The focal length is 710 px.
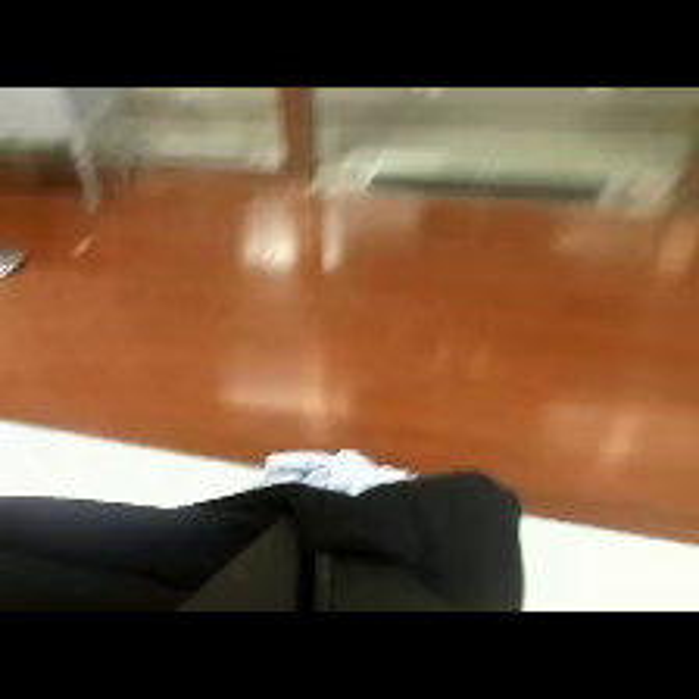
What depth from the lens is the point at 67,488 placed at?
0.891m
